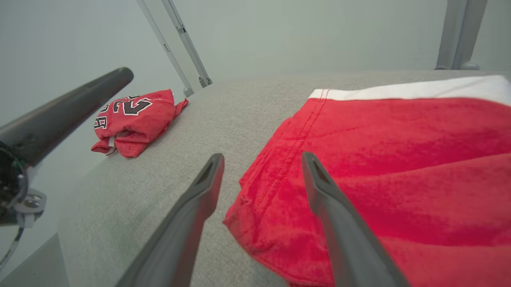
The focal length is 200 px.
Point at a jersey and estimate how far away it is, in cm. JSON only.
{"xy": [131, 119], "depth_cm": 33.2}
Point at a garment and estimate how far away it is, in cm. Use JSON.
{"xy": [399, 159], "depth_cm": 11.7}
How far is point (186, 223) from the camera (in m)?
0.068
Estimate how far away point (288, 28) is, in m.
0.648
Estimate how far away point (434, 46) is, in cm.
46.2
